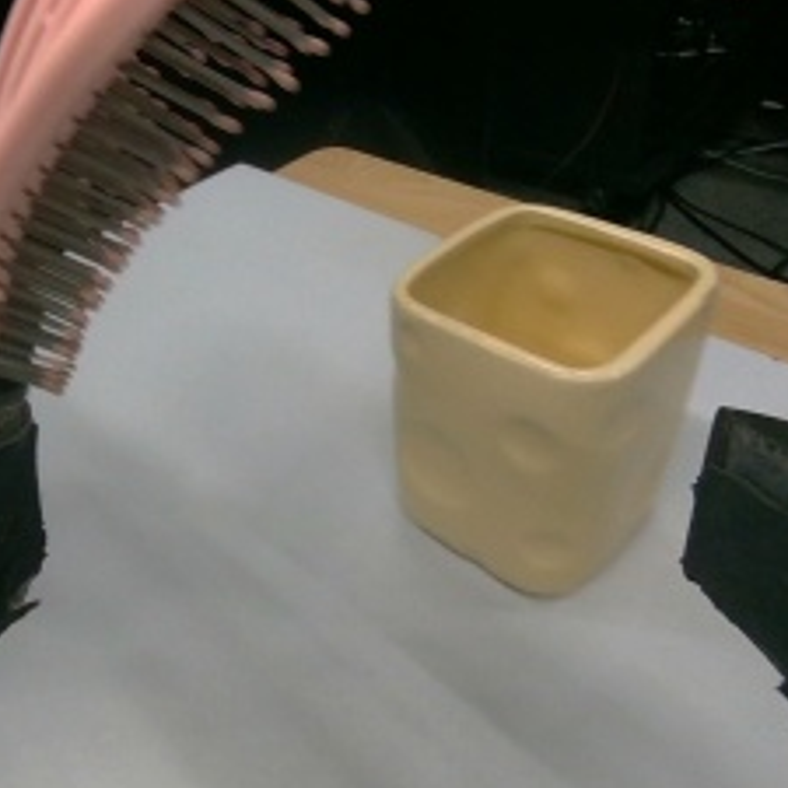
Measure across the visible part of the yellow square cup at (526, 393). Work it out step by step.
True size ≈ 12.9 cm
Edges: (477, 565), (577, 218)
Size in the image = √((577 − 477)² + (565 − 218)²) = 361 px
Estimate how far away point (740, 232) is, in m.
1.547
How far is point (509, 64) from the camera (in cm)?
147.7
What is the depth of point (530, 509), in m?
0.244
